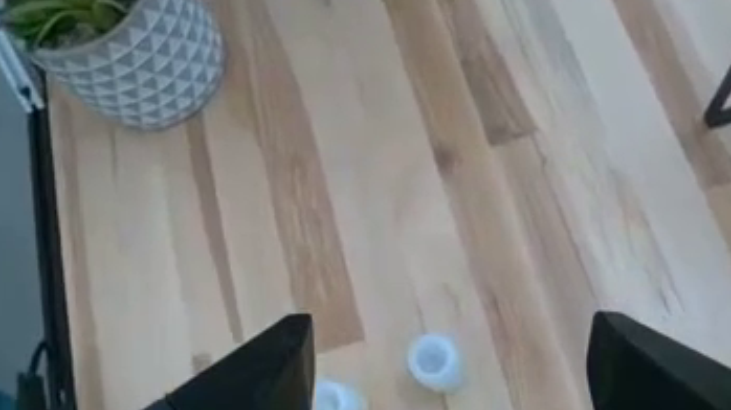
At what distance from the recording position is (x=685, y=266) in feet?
1.518

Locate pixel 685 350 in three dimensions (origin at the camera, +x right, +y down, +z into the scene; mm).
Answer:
(43, 20, 89)

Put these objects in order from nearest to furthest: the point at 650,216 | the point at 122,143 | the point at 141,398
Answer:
the point at 650,216, the point at 141,398, the point at 122,143

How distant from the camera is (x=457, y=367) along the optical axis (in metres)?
0.451

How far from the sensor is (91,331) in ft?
1.798

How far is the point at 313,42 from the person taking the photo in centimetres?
60.3

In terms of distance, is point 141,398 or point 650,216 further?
point 141,398

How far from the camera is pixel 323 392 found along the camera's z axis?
444 millimetres

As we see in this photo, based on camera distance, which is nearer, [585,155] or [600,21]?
[585,155]

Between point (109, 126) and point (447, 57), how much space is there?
0.306 meters

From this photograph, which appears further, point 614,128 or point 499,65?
point 499,65

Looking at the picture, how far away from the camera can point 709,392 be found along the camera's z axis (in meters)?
0.073

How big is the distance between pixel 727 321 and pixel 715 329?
0.010m

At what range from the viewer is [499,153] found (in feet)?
1.721

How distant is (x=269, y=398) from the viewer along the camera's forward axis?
0.259ft

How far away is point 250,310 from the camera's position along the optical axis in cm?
52.4

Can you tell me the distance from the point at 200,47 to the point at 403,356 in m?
0.302

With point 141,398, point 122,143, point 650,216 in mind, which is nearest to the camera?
point 650,216

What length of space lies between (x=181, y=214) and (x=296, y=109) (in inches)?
5.11

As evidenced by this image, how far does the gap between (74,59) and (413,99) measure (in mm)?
257

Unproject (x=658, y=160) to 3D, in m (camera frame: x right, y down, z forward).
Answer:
(0.217, -0.033, 0.494)

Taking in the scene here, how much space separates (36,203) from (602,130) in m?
0.482

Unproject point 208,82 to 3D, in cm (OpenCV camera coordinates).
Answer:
(-13.4, -10.5, 59.1)
